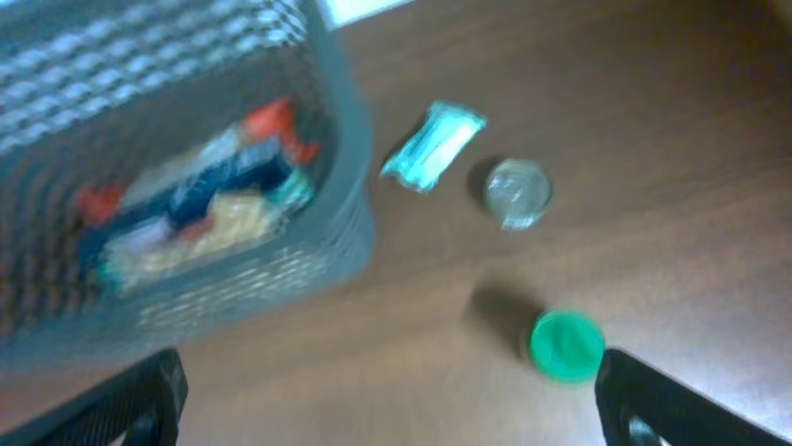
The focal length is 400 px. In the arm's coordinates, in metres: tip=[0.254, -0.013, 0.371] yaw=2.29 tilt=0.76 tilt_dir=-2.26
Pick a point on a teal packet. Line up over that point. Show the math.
Teal packet: pixel (433, 148)
Going straight down, the gripper lands at: (444, 357)
Offset right in the picture ≈ -0.003 m
Offset up in the picture ≈ 0.245 m
Picture right, in the arm's axes = (cos(yaw), sin(yaw)) = (cos(2.29), sin(2.29)) = (-0.659, 0.752)
Picture up, in the arm's axes = (-sin(yaw), cos(yaw)) = (-0.752, -0.659)
Move = offset right · picture right + offset up · picture up = -0.003 · (-0.659, 0.752) + 0.245 · (-0.752, -0.659) = (-0.182, -0.164) m
New position = tip + move = (0.254, -0.013) + (-0.182, -0.164) = (0.072, -0.177) m
Length of the move = √((-0.182)² + (-0.164)²) = 0.245 m
Already lined up (within 0.02 m)? 0.245 ≥ 0.02, so no
